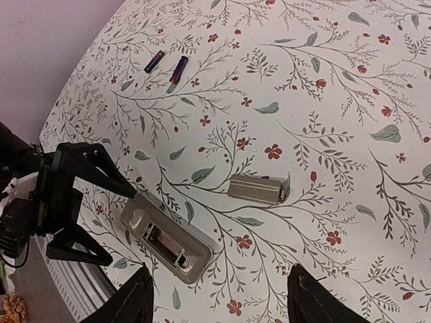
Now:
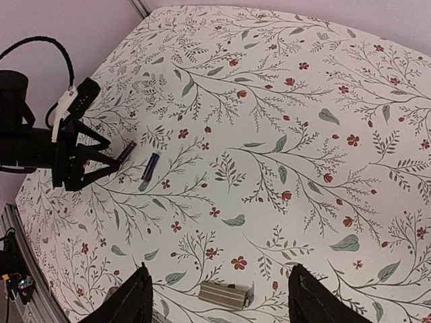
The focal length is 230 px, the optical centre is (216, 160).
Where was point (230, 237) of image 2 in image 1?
[263, 125]
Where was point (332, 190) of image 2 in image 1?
[367, 80]
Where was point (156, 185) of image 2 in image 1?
[185, 85]
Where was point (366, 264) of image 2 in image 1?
[409, 159]
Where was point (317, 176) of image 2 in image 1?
[351, 67]
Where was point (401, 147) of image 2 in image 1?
out of view
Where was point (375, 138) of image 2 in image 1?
[406, 40]
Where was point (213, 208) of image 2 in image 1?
[245, 98]
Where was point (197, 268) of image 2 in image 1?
[227, 161]
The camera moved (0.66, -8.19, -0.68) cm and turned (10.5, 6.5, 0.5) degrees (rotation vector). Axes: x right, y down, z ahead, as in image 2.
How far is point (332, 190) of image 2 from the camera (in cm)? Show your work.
Same point in image 1: (367, 80)
Lens distortion: too large to triangulate
Depth by eye ≈ 23.7 cm
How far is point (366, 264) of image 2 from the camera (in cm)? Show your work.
Same point in image 1: (409, 159)
Lens distortion: too large to triangulate
Depth by eye ≈ 19.1 cm
